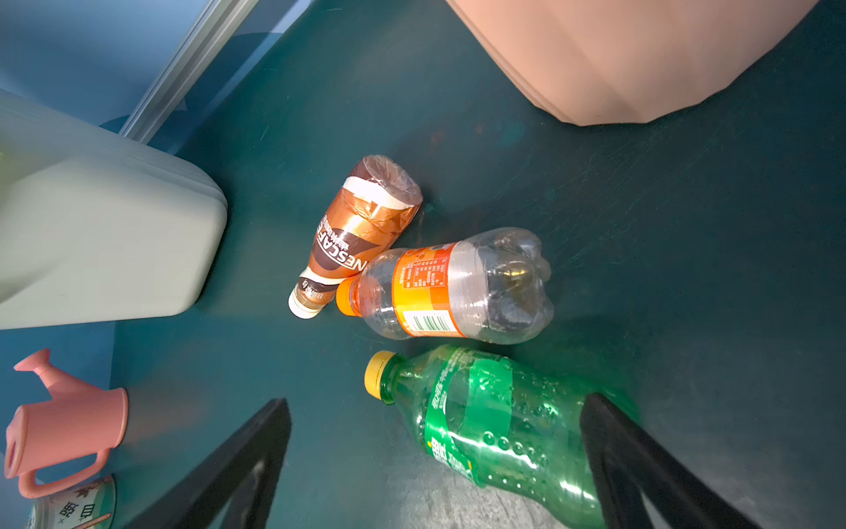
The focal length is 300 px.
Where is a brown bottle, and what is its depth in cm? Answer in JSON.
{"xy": [358, 230], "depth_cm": 21.9}
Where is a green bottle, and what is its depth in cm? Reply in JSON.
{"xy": [494, 422], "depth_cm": 14.6}
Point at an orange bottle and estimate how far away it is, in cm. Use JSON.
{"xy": [448, 289], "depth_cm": 16.9}
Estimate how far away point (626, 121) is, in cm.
17.9
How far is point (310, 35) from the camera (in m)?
0.404
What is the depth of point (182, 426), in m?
0.422
